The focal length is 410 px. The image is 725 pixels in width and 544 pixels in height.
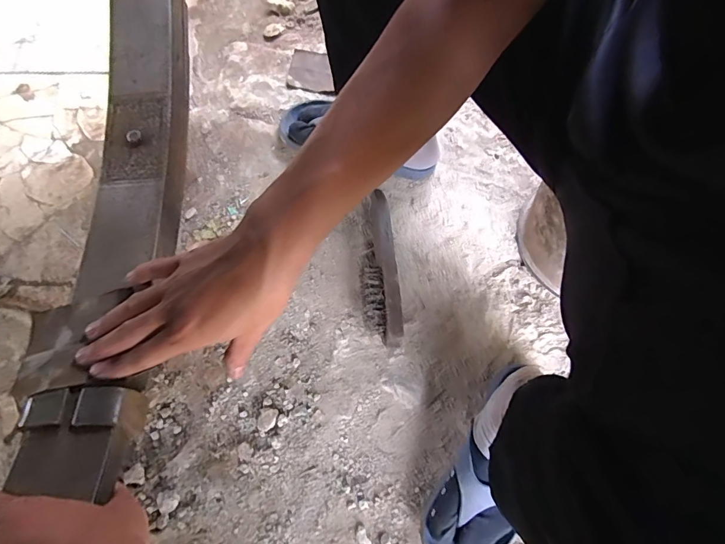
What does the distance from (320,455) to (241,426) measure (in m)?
0.109

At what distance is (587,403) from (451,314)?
1.216 ft

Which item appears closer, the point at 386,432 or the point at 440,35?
the point at 440,35

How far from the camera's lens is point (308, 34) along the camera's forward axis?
80.1 centimetres

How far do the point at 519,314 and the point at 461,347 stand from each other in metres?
0.101

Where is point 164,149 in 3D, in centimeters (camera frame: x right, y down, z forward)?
(-18.9, -11.8, 40.8)

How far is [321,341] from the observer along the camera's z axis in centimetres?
58.7

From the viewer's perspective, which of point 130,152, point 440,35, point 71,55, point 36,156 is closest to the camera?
point 440,35

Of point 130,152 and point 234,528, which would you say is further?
point 234,528

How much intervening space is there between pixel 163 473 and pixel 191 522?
6.7cm

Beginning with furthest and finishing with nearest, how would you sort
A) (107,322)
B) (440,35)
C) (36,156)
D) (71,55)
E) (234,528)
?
(71,55) → (36,156) → (234,528) → (107,322) → (440,35)

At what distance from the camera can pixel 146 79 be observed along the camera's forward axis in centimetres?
43.2

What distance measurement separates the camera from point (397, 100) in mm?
278

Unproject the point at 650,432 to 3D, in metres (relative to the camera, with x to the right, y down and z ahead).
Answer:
(0.133, 0.074, 0.185)

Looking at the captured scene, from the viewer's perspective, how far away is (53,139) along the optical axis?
0.735 m

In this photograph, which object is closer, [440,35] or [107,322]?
[440,35]

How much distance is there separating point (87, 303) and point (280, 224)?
0.639 ft

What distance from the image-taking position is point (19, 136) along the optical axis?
73.7 centimetres

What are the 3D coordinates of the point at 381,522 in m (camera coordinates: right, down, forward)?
(0.025, 0.315, 0.520)

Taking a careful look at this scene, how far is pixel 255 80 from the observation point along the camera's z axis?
2.400 feet

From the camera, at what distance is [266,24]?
808mm

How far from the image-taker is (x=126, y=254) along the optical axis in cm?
37.1

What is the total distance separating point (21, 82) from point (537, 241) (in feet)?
3.095
